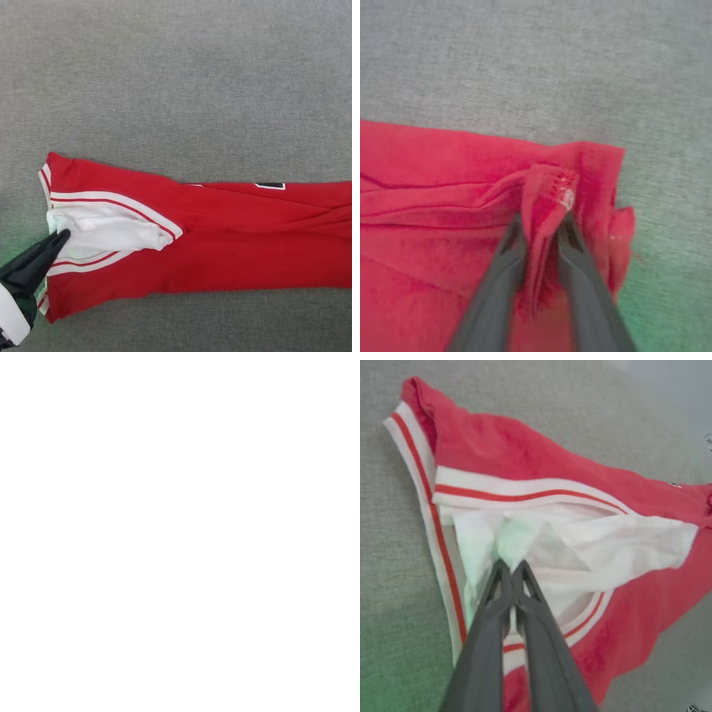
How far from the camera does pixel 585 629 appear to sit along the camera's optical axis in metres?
0.159

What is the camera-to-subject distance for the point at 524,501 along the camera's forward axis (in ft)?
0.483

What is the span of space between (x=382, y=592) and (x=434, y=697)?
55 mm

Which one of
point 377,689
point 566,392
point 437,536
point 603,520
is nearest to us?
point 377,689

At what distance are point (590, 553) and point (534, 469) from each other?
6.6 cm

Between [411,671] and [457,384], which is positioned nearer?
[411,671]

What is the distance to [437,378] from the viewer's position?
0.172 m

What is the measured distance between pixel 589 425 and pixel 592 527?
0.138 m

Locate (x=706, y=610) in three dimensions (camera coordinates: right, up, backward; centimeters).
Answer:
(18.5, -8.0, -27.6)

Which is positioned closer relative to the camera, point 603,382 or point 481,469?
point 481,469

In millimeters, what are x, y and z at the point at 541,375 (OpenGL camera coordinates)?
(6, 169, -247)

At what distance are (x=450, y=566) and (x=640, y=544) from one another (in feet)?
0.482

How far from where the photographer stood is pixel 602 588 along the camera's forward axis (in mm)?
167

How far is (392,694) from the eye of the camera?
10.1 cm

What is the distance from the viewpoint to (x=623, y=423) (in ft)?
0.971

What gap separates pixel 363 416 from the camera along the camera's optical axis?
0.431 feet

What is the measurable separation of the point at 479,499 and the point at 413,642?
0.078m

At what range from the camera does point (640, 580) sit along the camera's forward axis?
205 mm

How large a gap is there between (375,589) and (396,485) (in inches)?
2.25

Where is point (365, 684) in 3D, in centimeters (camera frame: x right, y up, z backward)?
(-7.3, -6.4, -9.7)

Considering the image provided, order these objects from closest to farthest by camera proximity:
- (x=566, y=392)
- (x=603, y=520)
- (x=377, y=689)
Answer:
(x=377, y=689), (x=603, y=520), (x=566, y=392)

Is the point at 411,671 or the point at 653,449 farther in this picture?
the point at 653,449

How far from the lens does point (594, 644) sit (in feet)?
0.531
